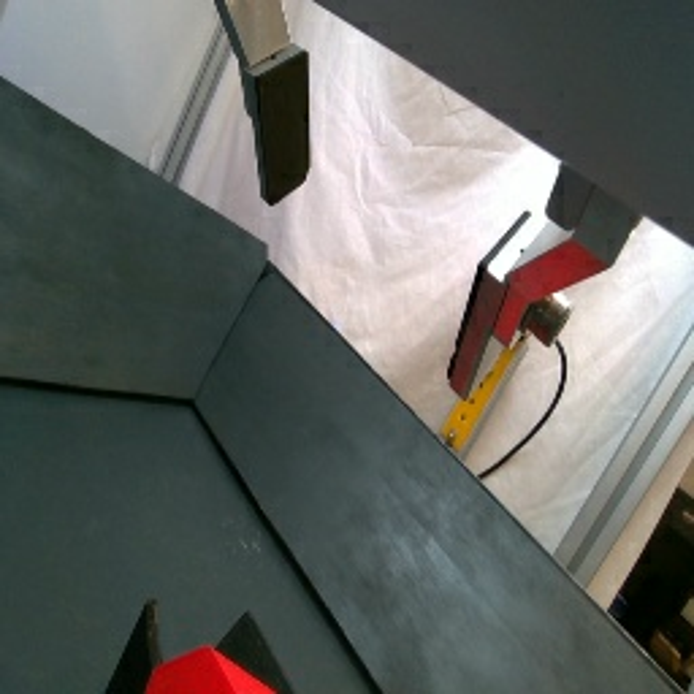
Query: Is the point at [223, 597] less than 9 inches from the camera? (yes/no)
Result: no
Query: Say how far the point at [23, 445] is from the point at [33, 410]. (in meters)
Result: 0.042 meters
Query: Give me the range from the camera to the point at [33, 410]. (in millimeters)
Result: 368 millimeters
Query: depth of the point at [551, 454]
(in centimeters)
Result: 53.8 centimeters
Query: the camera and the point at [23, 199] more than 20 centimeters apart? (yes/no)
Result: yes
